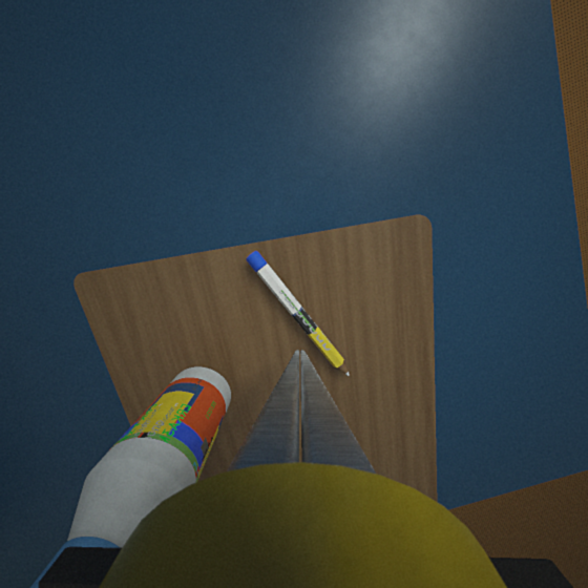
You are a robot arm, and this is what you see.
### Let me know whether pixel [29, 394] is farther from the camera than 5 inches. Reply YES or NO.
YES.

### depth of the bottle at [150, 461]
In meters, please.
0.108 meters.

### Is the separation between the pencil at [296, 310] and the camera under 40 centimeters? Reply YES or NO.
YES.

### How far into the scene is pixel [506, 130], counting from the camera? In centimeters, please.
14.6 centimeters.

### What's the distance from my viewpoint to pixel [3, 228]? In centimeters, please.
16.3 centimeters.

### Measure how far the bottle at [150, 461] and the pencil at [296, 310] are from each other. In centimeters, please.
11.8 centimeters.

